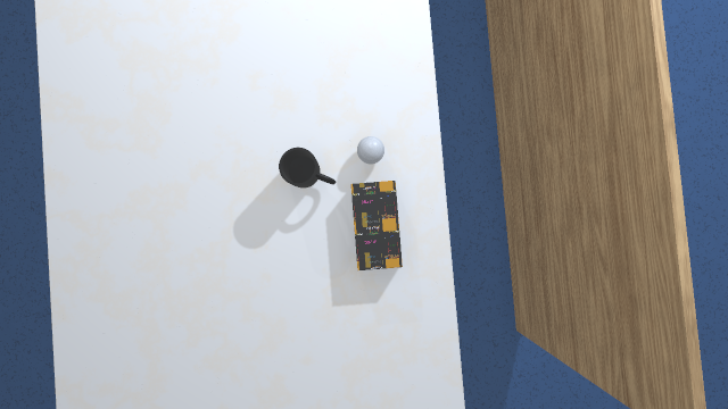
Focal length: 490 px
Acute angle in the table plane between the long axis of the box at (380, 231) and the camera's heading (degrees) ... 4
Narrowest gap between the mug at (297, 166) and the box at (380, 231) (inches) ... 1.2
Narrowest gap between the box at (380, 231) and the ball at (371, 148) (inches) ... 1.5
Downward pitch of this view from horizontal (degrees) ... 87
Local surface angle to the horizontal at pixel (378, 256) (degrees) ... 0
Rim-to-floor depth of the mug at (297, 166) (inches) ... 3.3
